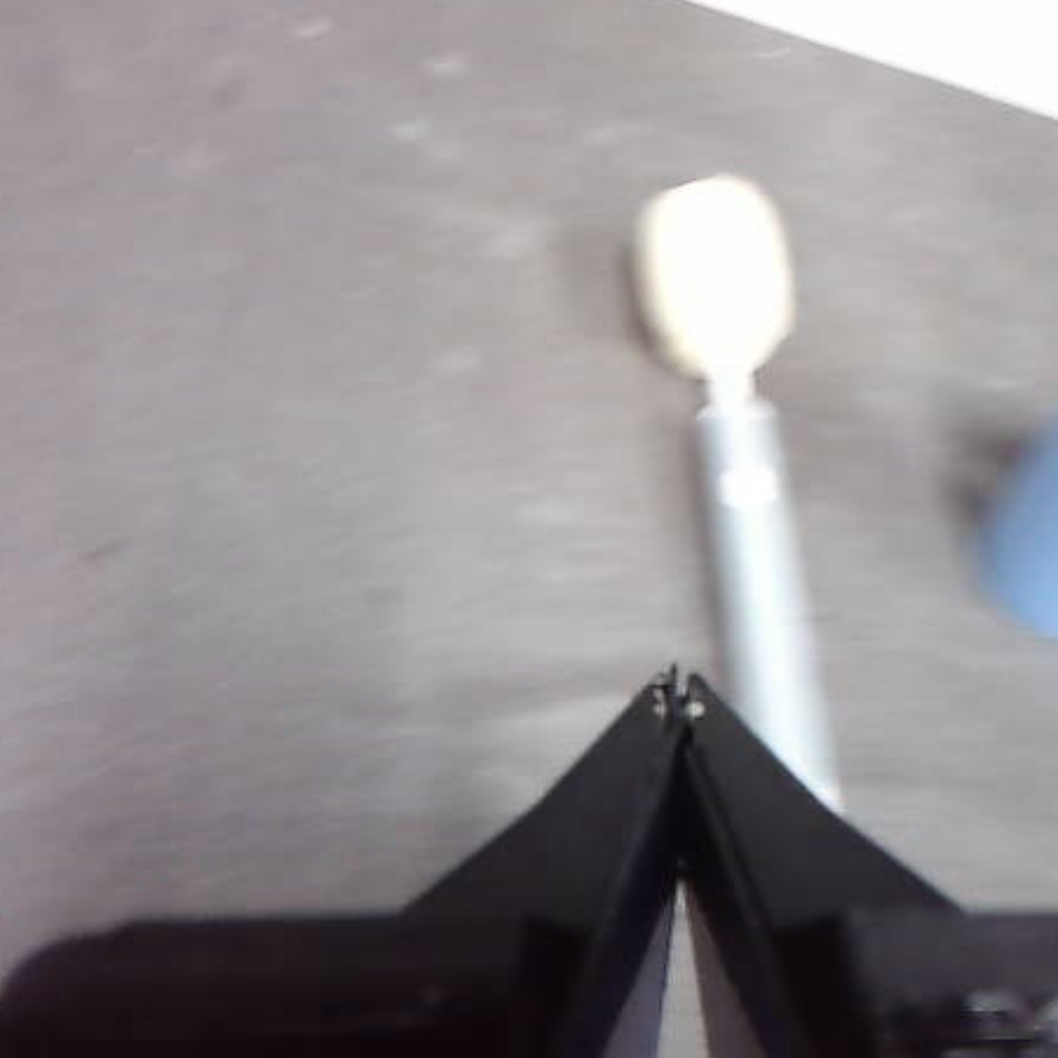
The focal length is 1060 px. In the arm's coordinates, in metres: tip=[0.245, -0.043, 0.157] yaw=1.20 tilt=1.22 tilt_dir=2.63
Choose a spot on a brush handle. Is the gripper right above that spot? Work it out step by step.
Brush handle: at (761, 587)
Going straight down, the gripper lands: below the picture
Offset right in the picture ~ 0.073 m
Offset up in the picture ~ 0.148 m
Picture right, in the arm's axes = (cos(yaw), sin(yaw)) = (cos(1.20), sin(1.20)) = (0.362, 0.932)
Picture up, in the arm's axes = (-sin(yaw), cos(yaw)) = (-0.932, 0.362)
Move = offset right * picture right + offset up * picture up = 0.073 * (0.362, 0.932) + 0.148 * (-0.932, 0.362) = (-0.112, 0.122) m
New position = tip + move = (0.245, -0.043) + (-0.112, 0.122) = (0.133, 0.079) m
Length of the move = sqrt((-0.112)**2 + 0.122**2) = 0.166 m
Lined up (within 0.02 m)? 0.166 >= 0.02, so no
